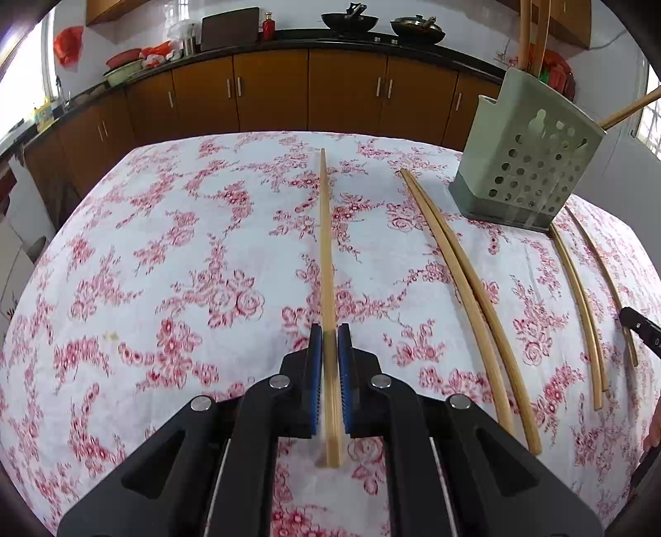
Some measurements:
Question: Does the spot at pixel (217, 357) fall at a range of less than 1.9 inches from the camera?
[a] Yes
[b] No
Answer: b

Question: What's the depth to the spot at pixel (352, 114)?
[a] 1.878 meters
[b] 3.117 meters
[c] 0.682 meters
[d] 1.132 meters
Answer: d

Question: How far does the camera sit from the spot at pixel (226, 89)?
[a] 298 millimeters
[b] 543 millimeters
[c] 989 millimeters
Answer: c

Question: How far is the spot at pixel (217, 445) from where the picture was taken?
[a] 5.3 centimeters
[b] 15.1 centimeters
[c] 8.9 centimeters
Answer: a

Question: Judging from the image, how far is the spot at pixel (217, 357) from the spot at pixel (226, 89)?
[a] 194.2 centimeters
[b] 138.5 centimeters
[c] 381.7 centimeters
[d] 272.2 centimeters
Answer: b

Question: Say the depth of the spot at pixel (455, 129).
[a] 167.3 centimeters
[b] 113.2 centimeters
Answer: b

